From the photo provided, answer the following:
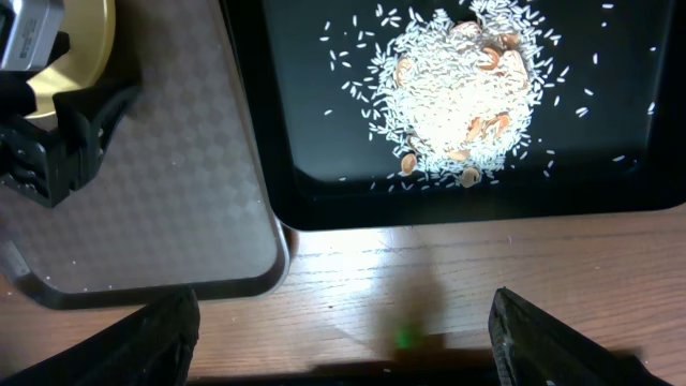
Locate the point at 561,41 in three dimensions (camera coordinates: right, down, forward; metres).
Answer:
(0.140, -0.095, 0.218)

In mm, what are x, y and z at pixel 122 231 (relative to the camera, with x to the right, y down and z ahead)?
(-203, 37, 323)

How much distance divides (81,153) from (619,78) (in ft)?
1.147

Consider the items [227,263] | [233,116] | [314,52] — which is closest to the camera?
[314,52]

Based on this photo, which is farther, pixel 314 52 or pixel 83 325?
pixel 83 325

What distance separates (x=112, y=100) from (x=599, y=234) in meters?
0.372

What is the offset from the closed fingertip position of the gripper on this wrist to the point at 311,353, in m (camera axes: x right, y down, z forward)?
(-0.028, 0.129, 0.255)

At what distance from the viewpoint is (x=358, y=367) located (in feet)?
1.147

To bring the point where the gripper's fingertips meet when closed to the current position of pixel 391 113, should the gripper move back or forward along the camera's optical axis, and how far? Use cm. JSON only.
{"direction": "forward", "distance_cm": 15.3}

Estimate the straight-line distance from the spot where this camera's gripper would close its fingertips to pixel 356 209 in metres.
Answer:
0.174

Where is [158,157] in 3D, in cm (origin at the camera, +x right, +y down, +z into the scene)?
(-15.2, -2.8, 28.9)

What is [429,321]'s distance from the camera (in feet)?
1.038

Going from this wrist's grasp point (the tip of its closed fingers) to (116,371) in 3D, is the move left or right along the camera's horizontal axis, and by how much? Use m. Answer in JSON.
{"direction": "left", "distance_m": 0.042}

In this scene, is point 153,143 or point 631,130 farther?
point 153,143

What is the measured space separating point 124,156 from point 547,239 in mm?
353

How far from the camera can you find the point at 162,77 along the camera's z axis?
10.39 inches

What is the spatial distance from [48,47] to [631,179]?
37.3 cm

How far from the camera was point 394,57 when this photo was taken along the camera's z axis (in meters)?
0.234

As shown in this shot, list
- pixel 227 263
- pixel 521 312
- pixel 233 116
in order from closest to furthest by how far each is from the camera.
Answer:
1. pixel 521 312
2. pixel 233 116
3. pixel 227 263

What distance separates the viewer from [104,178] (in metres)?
0.304

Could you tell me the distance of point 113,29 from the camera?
25.2cm

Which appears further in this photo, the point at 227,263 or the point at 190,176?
the point at 227,263

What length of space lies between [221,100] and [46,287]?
0.292 m

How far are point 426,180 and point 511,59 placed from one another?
0.321ft

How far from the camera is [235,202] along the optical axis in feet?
0.968

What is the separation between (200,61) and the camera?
25.6cm

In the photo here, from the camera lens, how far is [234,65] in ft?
0.832
